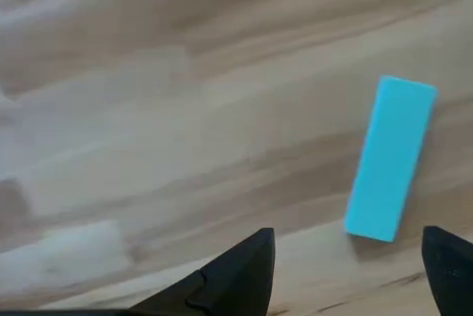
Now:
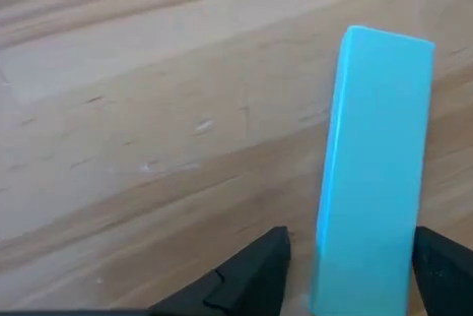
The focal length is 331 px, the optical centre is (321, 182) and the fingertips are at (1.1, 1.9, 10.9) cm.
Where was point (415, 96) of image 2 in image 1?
[419, 121]
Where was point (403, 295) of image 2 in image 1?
[394, 228]
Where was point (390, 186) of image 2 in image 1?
[396, 170]
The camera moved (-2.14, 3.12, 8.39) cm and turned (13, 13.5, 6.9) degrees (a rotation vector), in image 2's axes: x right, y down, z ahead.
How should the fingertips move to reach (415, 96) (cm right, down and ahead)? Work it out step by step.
Same point in image 1: (419, 121)
Lens distortion: small
Without the rotation = (419, 121) rotated by (-13, -13.5, -6.9) degrees = (334, 192)
Shift in y = 192 - 96 = 96 px
Pixels from centre = 192 - 182 = 10 px
Depth = (focal length * move down - pixels from centre * move ahead) / shift = (331 * 3.12 - 10 * 8.39) / 96 = (1032.72 - 83.9) / 96 = 948.82 / 96 = 9.9 cm
Right of the camera = (x - centre x) * depth / focal length = (415 - 321) * 9.9 / 331 = 2.8 cm
Down from the camera = (y - centre y) * depth / focal length = (96 - 182) * 9.9 / 331 = -2.6 cm
Offset = (right, down, depth) - fingertips = (2.8, -2.6, 9.9) - (1.1, 1.9, 10.9) = (1.7, -4.5, -1.0) cm
Between the fingers? no
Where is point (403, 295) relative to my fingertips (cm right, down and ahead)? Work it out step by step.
Same point in image 1: (394, 228)
Lens distortion: small
Without the rotation = (394, 228) rotated by (-13, -13.5, -6.9) degrees = (326, 301)
Shift in x = 326 - 403 = -77 px
Pixels from centre = 326 - 321 = 5 px
Depth = (focal length * move right - pixels from centre * move ahead) / shift = (331 * (-2.14) - 5 * 8.39) / (-77) = (-708.34 - 41.95) / (-77) = -750.29 / (-77) = 9.7 cm
Right of the camera = (x - centre x) * depth / focal length = (403 - 321) * 9.7 / 331 = 2.4 cm
Down from the camera = (y - centre y) * depth / focal length = (295 - 182) * 9.7 / 331 = 3.3 cm
Offset = (right, down, depth) - fingertips = (2.4, 3.3, 9.7) - (1.1, 1.9, 10.9) = (1.3, 1.4, -1.2) cm
Between the fingers? yes
